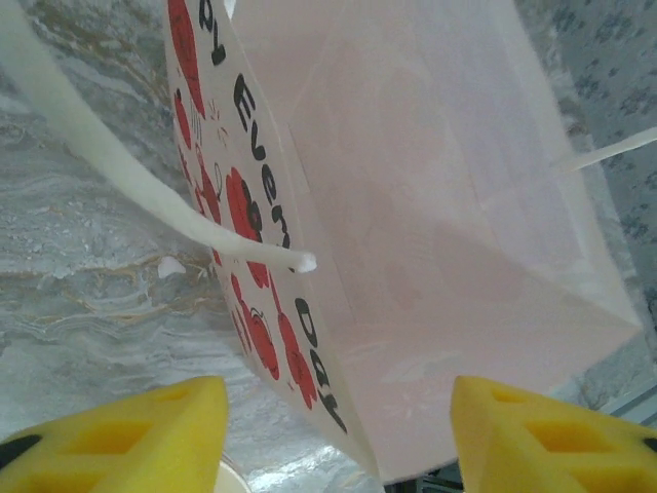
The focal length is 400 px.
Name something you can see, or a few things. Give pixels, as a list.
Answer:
- white cord handle (154,212)

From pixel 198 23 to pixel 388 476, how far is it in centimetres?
16.0

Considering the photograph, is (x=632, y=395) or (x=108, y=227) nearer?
(x=108, y=227)

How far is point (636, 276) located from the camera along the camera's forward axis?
22.02 inches

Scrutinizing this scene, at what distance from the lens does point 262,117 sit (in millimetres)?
116

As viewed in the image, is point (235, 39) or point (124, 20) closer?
point (235, 39)

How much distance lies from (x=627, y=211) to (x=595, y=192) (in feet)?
0.370

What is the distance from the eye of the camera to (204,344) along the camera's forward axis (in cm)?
33.9

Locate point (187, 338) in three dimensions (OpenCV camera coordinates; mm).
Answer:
(-122, 76, 335)

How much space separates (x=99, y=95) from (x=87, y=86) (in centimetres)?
1.1

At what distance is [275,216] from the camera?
0.129 m

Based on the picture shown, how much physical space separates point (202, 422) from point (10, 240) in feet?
1.035

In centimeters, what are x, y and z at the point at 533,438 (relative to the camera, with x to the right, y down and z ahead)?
(3.1, 3.0, 6.3)

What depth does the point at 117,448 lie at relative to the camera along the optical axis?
7.1 cm

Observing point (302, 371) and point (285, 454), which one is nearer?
point (302, 371)

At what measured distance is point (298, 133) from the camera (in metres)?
0.371

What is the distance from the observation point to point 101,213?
327 millimetres

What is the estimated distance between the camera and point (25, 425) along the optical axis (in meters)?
0.287
